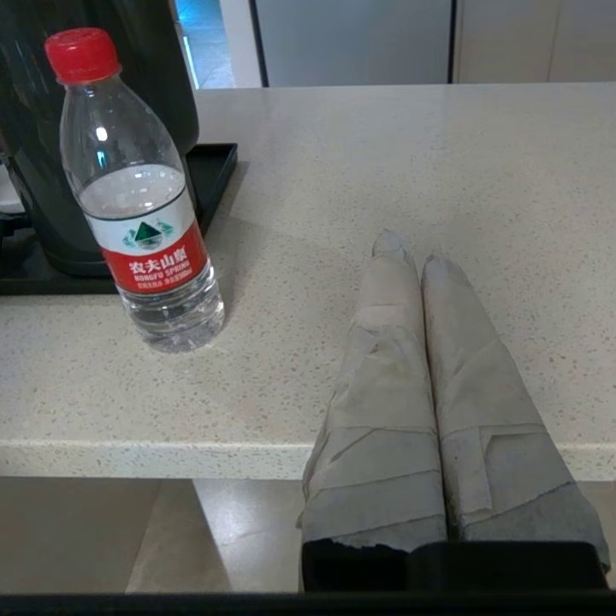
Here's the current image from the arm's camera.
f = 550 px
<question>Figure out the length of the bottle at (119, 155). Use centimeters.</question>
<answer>Roughly 20.2cm at its longest.</answer>
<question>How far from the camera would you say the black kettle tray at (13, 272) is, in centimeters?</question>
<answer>Roughly 46.3cm from the viewpoint.</answer>
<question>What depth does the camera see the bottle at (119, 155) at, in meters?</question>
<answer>It's roughly 0.292m from the lens.</answer>
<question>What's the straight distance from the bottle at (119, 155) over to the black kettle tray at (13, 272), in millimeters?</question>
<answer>Just about 246mm.</answer>
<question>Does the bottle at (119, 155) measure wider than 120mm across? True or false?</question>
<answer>False</answer>
